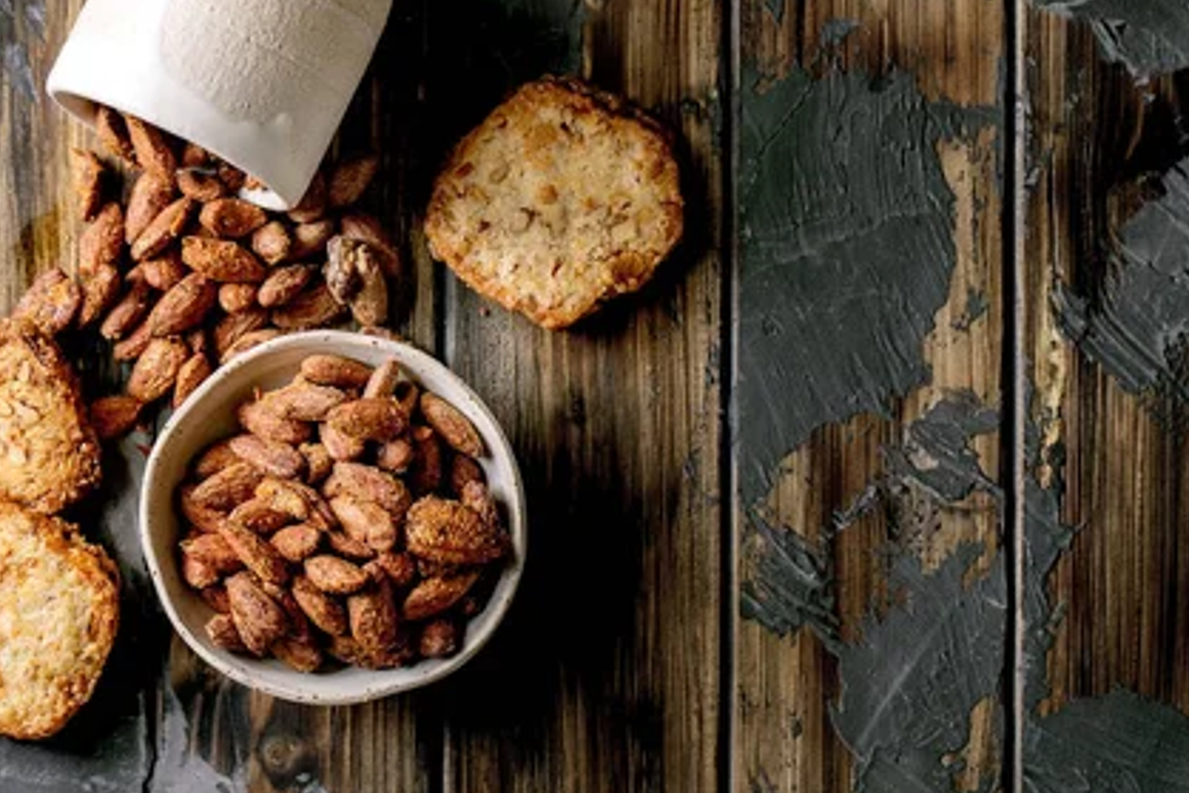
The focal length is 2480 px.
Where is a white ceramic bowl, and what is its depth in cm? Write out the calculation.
Pixel: (223, 424)
Edge pixels: (157, 439), (507, 606)
Size in the image = sqrt((507 - 157)^2 + (606 - 439)^2) = 388 px
Physical size ≈ 9.7 cm
Depth = focal length * physical size / size in the image = 2480 * 9.7 / 388 = 62.0 cm
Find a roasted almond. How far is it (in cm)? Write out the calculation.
Pixel: (450, 532)
Edge pixels: (405, 518), (504, 549)
Size in the image = sqrt((504 - 405)^2 + (549 - 518)^2) = 104 px
Physical size ≈ 2.6 cm
Depth = focal length * physical size / size in the image = 2480 * 2.6 / 104 = 62.0 cm
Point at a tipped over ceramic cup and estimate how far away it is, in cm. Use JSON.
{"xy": [237, 9], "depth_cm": 59.7}
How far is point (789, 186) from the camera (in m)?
0.66
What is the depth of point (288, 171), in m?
0.61
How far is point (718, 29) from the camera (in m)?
0.66
